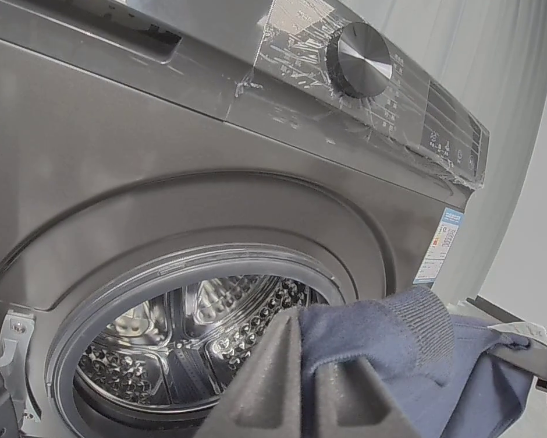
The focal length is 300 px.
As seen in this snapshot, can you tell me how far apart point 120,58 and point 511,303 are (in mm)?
2804

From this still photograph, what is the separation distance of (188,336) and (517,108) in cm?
225.2

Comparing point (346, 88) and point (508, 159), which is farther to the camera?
point (508, 159)

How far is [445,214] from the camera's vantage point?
37.3 centimetres

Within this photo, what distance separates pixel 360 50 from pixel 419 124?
0.384ft

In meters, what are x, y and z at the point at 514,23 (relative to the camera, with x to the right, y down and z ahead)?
(1.508, -1.143, 1.256)

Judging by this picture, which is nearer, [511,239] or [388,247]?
[388,247]

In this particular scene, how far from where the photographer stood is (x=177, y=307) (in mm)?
611

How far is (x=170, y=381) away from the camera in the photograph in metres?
0.59

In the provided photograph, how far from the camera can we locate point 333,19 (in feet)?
0.65

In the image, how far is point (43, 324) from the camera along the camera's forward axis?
0.681 ft

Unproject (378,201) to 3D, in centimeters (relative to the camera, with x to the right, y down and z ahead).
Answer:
(10.6, -1.6, 29.6)

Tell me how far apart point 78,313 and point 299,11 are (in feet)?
0.93

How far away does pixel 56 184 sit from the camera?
169mm

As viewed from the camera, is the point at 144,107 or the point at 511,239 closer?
the point at 144,107

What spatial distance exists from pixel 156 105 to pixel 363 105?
163 mm

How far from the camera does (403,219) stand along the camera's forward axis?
0.33 metres

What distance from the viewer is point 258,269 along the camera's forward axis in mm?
265

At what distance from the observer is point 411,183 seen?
30.9cm

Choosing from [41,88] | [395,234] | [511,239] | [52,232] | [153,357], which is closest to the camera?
[41,88]

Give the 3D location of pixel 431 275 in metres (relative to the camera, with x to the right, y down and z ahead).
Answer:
(0.231, 0.092, 0.419)

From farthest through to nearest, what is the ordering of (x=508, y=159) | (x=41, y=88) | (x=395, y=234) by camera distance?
(x=508, y=159) > (x=395, y=234) > (x=41, y=88)

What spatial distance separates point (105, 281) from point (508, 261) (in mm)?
2723
